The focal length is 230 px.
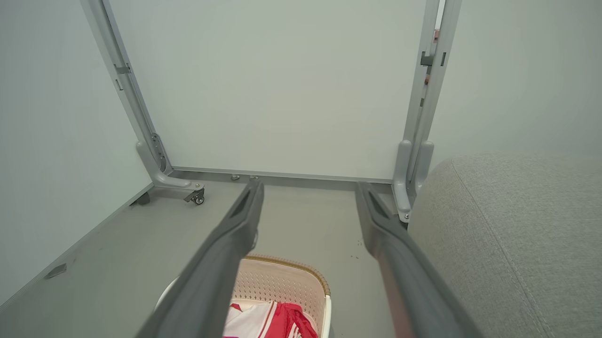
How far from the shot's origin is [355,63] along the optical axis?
66.6cm

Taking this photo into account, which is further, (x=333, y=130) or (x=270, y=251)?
(x=333, y=130)

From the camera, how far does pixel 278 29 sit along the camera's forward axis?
2.161 ft

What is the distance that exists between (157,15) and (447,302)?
37.39 inches

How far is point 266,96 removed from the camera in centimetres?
76.6

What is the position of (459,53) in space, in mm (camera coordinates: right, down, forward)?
(425, -306, 600)

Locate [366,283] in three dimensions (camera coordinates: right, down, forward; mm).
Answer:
(168, 292, 582)

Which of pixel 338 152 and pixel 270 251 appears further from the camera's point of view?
pixel 338 152

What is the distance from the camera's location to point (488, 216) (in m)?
0.315

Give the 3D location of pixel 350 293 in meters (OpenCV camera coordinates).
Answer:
(0.122, 0.307, 0.561)

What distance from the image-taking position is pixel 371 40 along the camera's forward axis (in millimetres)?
628

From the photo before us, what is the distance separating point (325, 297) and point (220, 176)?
79.5 centimetres

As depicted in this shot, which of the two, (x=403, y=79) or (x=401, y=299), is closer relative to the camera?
(x=401, y=299)

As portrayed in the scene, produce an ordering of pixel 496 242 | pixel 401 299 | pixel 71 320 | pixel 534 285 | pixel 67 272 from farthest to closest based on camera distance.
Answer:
pixel 67 272
pixel 71 320
pixel 496 242
pixel 534 285
pixel 401 299

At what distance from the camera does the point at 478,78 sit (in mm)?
619

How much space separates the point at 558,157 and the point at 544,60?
1.204 feet

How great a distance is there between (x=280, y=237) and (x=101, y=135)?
63.6cm

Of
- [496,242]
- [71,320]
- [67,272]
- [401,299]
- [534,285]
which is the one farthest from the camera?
[67,272]

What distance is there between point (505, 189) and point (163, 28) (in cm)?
95.8

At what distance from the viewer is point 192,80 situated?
2.583ft

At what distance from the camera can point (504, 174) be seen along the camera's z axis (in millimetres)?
363

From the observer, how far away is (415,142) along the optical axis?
74.7 centimetres

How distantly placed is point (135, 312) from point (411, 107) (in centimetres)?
93.5
